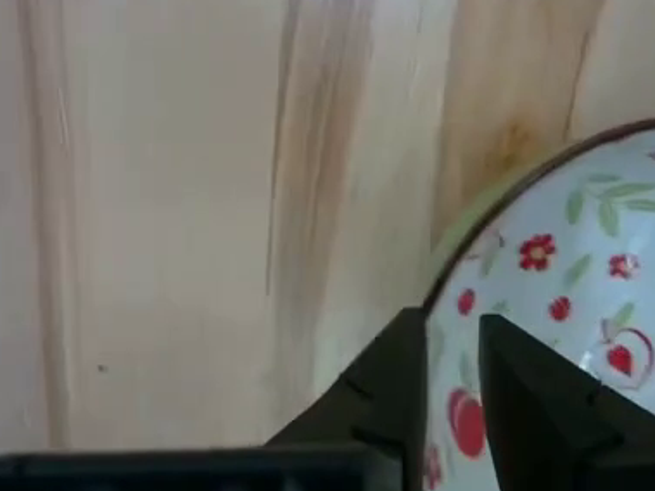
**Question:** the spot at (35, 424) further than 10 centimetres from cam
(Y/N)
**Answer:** Y

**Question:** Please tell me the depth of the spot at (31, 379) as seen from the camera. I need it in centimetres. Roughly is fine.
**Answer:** 16 centimetres

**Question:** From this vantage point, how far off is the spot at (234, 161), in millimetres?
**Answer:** 154 millimetres

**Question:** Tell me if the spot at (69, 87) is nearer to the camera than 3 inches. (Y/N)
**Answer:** N

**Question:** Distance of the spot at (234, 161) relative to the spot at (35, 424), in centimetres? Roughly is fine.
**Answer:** 9 centimetres

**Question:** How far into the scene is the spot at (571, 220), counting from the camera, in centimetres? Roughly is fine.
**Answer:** 15 centimetres

